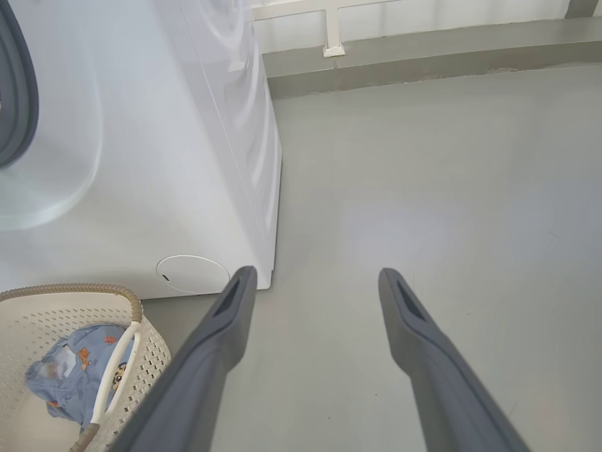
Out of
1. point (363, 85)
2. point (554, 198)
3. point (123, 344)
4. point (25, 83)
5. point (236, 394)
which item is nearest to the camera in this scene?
point (25, 83)

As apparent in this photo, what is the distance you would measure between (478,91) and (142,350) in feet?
3.213

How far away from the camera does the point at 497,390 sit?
37.0 centimetres

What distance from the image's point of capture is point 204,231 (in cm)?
39.6

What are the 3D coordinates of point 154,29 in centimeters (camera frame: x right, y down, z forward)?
(-10.9, -14.6, 22.5)

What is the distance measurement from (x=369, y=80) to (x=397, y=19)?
258 millimetres

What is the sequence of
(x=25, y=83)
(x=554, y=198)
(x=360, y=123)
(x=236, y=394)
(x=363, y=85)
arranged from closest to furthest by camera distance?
1. (x=25, y=83)
2. (x=236, y=394)
3. (x=554, y=198)
4. (x=360, y=123)
5. (x=363, y=85)

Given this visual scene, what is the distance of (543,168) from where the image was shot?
23.70 inches

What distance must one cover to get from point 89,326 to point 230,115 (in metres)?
0.375

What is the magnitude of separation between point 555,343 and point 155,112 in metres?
0.550

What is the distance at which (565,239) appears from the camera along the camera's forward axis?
488 mm

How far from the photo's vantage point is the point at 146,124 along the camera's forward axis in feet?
0.923

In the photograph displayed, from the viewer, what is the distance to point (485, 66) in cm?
88.2

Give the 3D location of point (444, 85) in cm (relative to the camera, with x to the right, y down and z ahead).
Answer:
(42.3, -41.6, 88.4)

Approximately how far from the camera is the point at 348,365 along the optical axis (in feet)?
1.382

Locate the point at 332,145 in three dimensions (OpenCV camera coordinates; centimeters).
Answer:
(7.8, -20.2, 76.5)

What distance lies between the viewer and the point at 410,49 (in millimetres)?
924

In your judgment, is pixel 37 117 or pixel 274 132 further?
pixel 274 132

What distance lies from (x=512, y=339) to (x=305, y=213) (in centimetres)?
39.7

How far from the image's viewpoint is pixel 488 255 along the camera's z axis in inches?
19.48

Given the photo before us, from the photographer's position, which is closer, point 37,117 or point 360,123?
point 37,117

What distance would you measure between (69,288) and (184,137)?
0.961 ft

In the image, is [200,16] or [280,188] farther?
[280,188]
